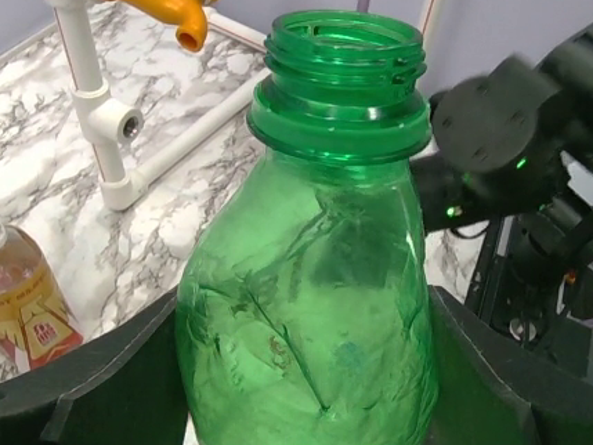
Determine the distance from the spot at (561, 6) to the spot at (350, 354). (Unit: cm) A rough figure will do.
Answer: Estimated: 76 centimetres.
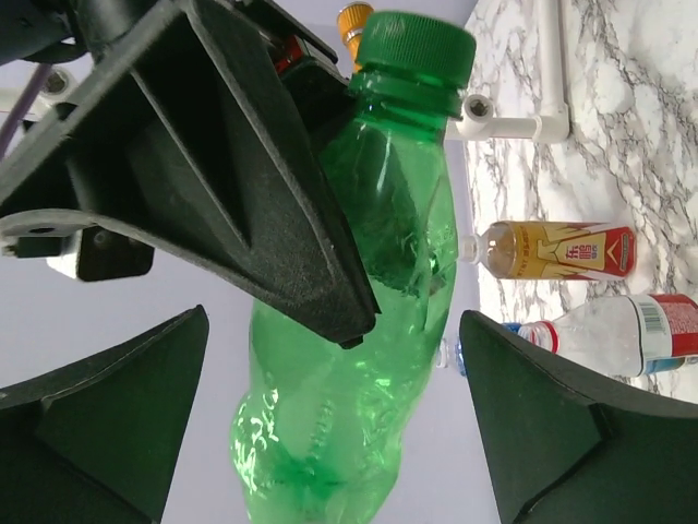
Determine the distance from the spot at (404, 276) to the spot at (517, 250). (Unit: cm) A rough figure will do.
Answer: Estimated: 35 centimetres.
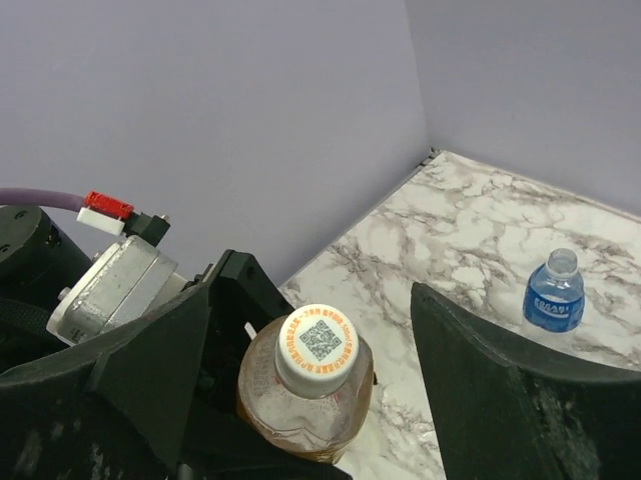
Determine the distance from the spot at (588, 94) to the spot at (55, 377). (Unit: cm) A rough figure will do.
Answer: Estimated: 74 centimetres.
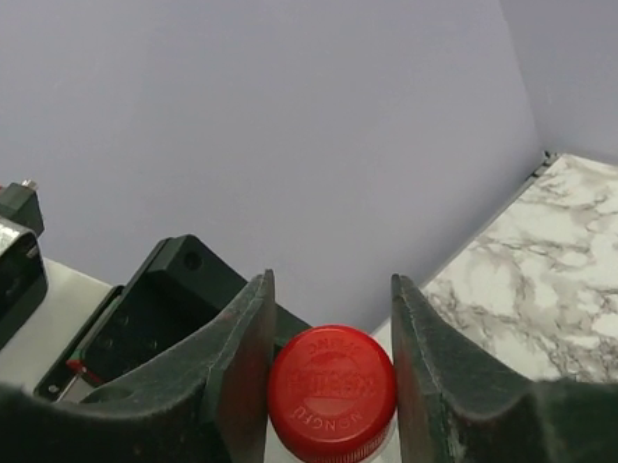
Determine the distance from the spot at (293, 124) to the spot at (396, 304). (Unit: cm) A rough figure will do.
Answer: Estimated: 57 centimetres.
